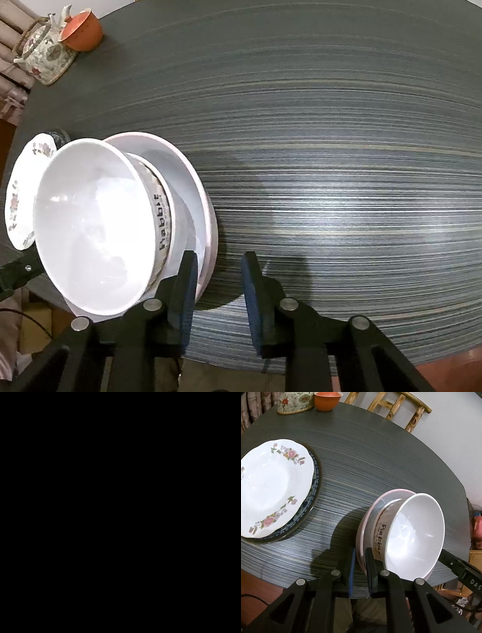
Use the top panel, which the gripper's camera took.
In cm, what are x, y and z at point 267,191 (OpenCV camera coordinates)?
(2.3, -0.3, 20.6)

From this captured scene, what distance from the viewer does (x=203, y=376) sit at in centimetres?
20.4

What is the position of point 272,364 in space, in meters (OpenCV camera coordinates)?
(0.031, 0.146, 0.172)

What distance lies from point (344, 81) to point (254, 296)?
22.4 cm

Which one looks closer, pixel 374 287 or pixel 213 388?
pixel 374 287

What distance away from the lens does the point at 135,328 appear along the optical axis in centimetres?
6.2

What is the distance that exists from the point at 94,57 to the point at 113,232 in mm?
371

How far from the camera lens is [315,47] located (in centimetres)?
22.7

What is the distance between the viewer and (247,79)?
0.236 metres

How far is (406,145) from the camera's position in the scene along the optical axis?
18.5 centimetres

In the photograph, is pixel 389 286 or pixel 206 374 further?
pixel 206 374

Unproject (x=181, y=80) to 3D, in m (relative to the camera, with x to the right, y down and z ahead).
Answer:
(-0.069, -0.138, 0.257)

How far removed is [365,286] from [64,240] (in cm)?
24.0

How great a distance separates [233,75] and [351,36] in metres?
0.157

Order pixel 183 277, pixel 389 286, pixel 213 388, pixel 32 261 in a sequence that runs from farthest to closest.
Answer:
pixel 213 388, pixel 389 286, pixel 32 261, pixel 183 277

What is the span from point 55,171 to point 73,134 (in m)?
0.212

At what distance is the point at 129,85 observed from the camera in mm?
278

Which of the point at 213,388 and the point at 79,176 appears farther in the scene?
the point at 213,388

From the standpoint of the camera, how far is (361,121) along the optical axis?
200 mm

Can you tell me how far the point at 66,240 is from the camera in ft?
0.468

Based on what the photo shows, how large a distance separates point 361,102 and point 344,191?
94 millimetres

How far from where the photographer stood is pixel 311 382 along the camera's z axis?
0.045m

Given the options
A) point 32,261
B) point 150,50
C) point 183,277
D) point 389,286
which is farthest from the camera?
point 150,50
